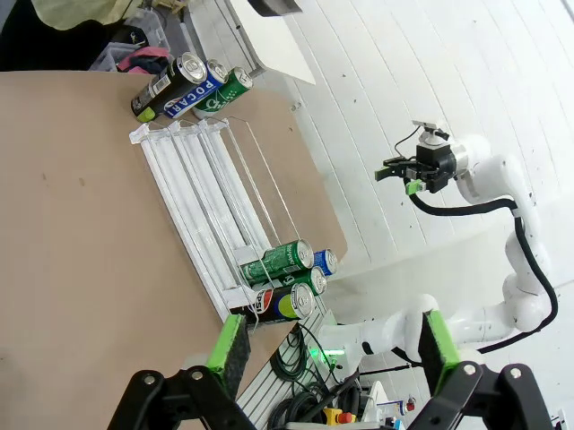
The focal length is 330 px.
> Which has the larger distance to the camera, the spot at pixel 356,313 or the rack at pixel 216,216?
spot at pixel 356,313
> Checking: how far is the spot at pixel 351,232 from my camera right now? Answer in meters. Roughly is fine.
2.07
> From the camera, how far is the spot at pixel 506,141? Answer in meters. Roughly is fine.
1.52
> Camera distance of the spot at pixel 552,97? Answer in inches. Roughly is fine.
52
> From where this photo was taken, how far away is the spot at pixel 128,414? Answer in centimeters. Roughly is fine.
8
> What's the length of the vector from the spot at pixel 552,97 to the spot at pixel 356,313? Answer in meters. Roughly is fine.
1.94
